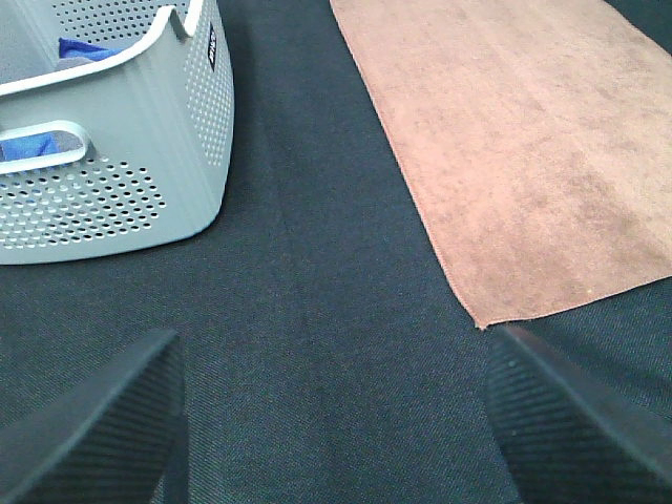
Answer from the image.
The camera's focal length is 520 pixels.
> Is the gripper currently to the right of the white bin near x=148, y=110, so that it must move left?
yes
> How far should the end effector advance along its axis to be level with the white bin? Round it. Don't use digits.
twenty-six centimetres
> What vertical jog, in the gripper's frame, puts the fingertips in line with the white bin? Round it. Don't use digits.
up by two centimetres
